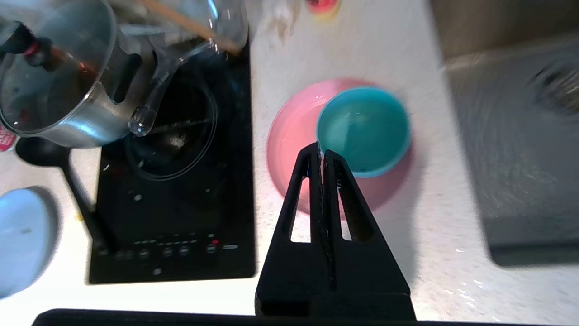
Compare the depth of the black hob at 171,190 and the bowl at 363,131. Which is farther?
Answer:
The black hob
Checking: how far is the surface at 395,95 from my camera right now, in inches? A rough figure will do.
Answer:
Approx. 16 inches
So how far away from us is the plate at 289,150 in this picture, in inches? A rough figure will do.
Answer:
Approx. 17 inches
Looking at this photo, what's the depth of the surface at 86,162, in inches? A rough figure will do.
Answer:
Approx. 22 inches
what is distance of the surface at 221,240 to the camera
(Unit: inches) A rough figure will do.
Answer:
Approx. 17 inches
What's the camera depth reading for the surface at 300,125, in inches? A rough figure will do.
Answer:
Approx. 17 inches
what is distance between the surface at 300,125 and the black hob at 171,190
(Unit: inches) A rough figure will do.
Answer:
Approx. 9 inches
